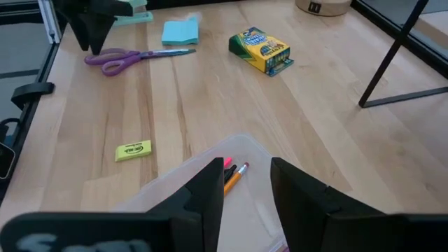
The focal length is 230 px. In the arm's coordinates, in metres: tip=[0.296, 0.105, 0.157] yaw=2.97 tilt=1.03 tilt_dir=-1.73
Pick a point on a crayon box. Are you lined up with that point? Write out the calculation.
Crayon box: pixel (255, 46)
Going straight down, the gripper lands at: (238, 242)
Gap right in the picture: about 0.042 m
Gap up in the picture: about 0.329 m
Picture right, in the arm's axes = (cos(yaw), sin(yaw)) = (cos(2.97), sin(2.97)) = (-0.985, 0.171)
Picture up, in the arm's axes = (-sin(yaw), cos(yaw)) = (-0.171, -0.985)
Move = gap right * picture right + gap up * picture up = 0.042 * (-0.985, 0.171) + 0.329 * (-0.171, -0.985) = (-0.098, -0.317) m
Target = tip + move = (0.296, 0.105) + (-0.098, -0.317) = (0.198, -0.212) m
Distance to move = sqrt((-0.098)^2 + (-0.317)^2) = 0.332 m
Lined up (within 0.02 m)? 0.332 >= 0.02, so no
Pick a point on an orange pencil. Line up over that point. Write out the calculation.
Orange pencil: pixel (236, 176)
Going straight down, the gripper lands at: (238, 242)
Gap right in the picture: about 0.000 m
Gap up in the picture: about 0.076 m
Picture right, in the arm's axes = (cos(yaw), sin(yaw)) = (cos(2.97), sin(2.97)) = (-0.985, 0.171)
Picture up, in the arm's axes = (-sin(yaw), cos(yaw)) = (-0.171, -0.985)
Move = gap right * picture right + gap up * picture up = 0.000 * (-0.985, 0.171) + 0.076 * (-0.171, -0.985) = (-0.013, -0.075) m
Target = tip + move = (0.296, 0.105) + (-0.013, -0.075) = (0.283, 0.030) m
Distance to move = sqrt((-0.013)^2 + (-0.075)^2) = 0.076 m
Lined up already (within 0.02 m)? 0.076 >= 0.02, so no
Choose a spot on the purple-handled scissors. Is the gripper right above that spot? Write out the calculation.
Purple-handled scissors: pixel (115, 59)
Going straight down, the gripper lands at: (238, 242)
Gap right in the picture: about -0.223 m
Gap up in the picture: about 0.314 m
Picture right, in the arm's axes = (cos(yaw), sin(yaw)) = (cos(2.97), sin(2.97)) = (-0.985, 0.171)
Picture up, in the arm's axes = (-sin(yaw), cos(yaw)) = (-0.171, -0.985)
Move = gap right * picture right + gap up * picture up = -0.223 * (-0.985, 0.171) + 0.314 * (-0.171, -0.985) = (0.166, -0.347) m
Target = tip + move = (0.296, 0.105) + (0.166, -0.347) = (0.462, -0.242) m
Distance to move = sqrt(0.166^2 + (-0.347)^2) = 0.385 m
Lined up (within 0.02 m)? 0.385 >= 0.02, so no
